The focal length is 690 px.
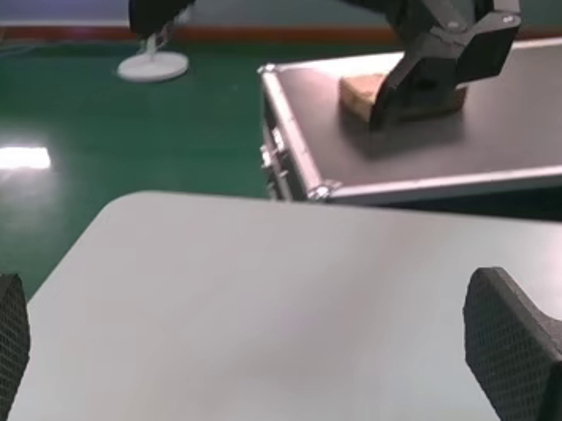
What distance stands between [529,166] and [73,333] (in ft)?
3.399

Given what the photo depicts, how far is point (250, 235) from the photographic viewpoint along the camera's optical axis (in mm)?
743

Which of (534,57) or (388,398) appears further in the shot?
(534,57)

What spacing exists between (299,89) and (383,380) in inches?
47.46

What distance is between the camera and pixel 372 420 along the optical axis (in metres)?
0.532

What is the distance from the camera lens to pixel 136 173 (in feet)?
8.498

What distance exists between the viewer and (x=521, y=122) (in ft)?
5.076

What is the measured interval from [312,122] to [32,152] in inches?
61.68

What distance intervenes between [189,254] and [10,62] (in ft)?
10.336

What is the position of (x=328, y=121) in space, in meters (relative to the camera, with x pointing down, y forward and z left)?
(-0.193, 1.545, -0.098)

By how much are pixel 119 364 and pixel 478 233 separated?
1.313 feet

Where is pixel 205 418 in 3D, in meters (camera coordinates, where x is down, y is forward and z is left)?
(0.163, 0.526, 0.060)

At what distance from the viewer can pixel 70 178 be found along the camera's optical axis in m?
2.527

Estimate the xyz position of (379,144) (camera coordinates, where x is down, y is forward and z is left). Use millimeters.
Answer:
(-131, 1449, -194)

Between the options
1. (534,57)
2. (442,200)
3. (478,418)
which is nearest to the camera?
(478,418)

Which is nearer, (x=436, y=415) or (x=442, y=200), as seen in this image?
(x=436, y=415)

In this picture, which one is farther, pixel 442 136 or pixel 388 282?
pixel 442 136

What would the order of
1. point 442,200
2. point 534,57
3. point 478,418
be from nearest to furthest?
point 478,418
point 442,200
point 534,57

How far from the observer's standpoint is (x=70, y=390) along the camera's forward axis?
548mm

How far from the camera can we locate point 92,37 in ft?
11.897

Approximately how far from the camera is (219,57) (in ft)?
12.017

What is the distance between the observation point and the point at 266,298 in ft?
2.142

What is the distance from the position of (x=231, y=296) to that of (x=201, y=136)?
2282 millimetres
